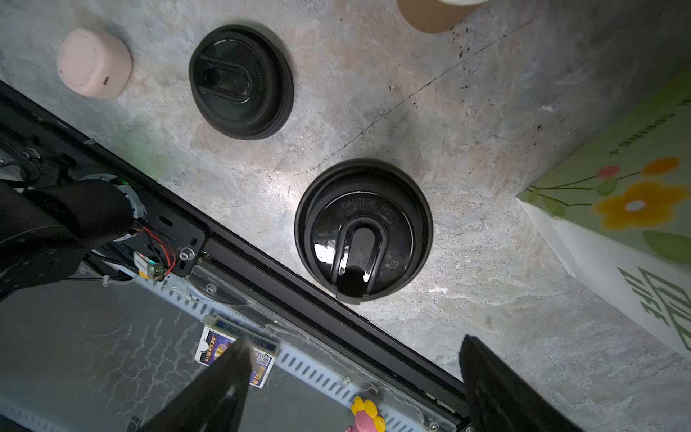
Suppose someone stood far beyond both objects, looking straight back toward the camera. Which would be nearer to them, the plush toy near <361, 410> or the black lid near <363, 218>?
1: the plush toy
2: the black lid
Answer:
1
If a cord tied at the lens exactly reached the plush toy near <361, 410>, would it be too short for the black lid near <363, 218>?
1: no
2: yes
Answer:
1
